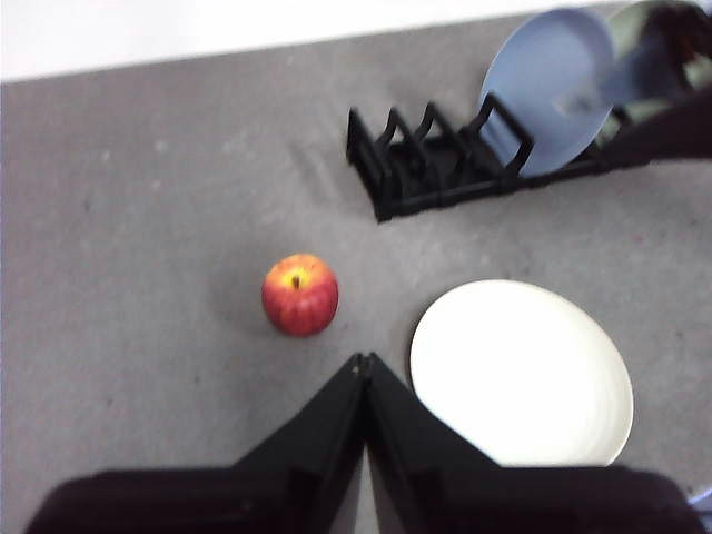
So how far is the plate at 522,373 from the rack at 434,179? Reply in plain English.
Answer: The estimated distance from the rack at 434,179 to the plate at 522,373 is 0.249 m.
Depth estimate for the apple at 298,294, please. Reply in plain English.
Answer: The range from the camera to the apple at 298,294 is 0.450 m.
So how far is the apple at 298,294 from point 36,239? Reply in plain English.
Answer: Straight-line distance, the apple at 298,294 to point 36,239: 0.308 m.
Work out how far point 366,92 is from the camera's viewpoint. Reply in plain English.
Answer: The camera is separated from point 366,92 by 0.753 m.
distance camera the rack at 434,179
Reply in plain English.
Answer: From where the picture was taken, the rack at 434,179 is about 0.605 m away.
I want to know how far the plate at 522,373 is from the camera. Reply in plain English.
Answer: Relative to the camera, the plate at 522,373 sits at a depth of 0.482 m.
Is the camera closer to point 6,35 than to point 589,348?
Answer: no
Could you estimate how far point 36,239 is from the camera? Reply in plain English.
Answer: In this image, the depth of point 36,239 is roughly 0.539 m.
